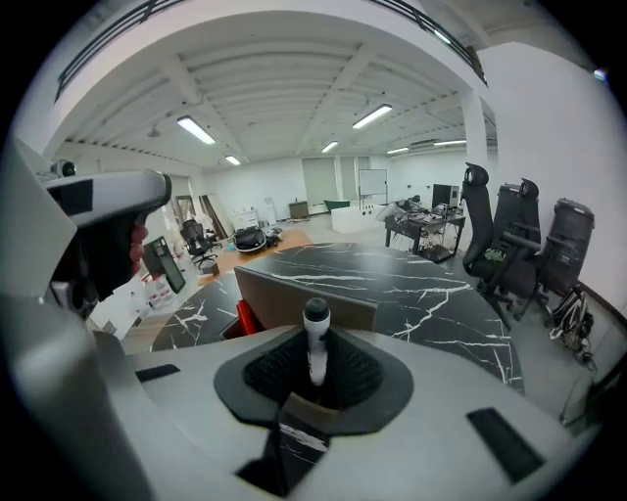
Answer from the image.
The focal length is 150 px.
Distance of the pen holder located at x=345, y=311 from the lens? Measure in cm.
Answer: 10.1 cm.
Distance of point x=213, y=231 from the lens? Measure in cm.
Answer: 436.7 cm.
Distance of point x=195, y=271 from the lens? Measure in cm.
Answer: 298.8 cm.
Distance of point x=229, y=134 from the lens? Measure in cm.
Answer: 249.1 cm.
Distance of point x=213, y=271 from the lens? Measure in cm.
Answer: 105.8 cm.
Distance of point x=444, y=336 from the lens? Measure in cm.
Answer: 18.6 cm.
